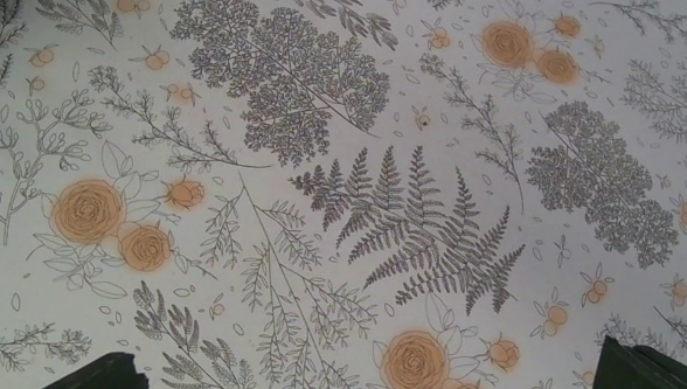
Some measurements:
Answer this for the image: the point at (369, 42) closer to the camera than the point at (257, 261)?
1: Yes
2: No
2: No
In this image, is the point at (651, 308) over 570 mm away from the camera?
1: No
2: Yes
1: No
Need the camera-distance difference: the point at (376, 61) minus the point at (504, 386).
1: 81 mm
2: 52 mm
3: 125 mm
4: 194 mm
2: 52 mm
What's the distance from my viewpoint to the point at (394, 130)?
1: 339 mm
2: 93 mm
3: 177 mm
4: 49 mm
1: 339 mm
